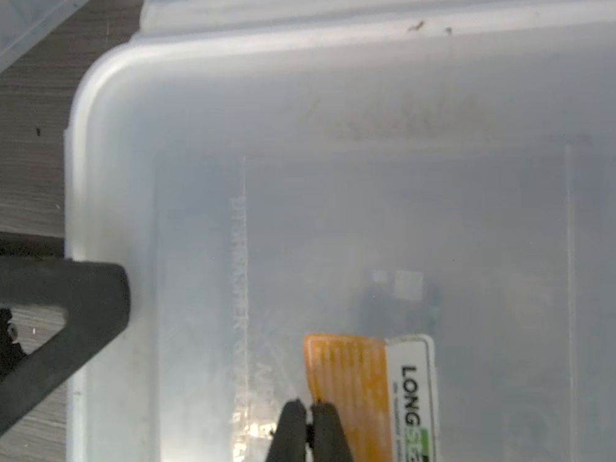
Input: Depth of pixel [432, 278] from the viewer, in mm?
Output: 161mm
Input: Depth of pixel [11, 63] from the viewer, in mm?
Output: 223mm
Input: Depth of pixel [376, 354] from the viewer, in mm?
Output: 113mm
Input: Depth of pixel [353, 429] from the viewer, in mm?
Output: 114mm
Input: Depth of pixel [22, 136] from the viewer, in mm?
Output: 224mm
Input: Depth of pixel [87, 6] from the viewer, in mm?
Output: 206mm
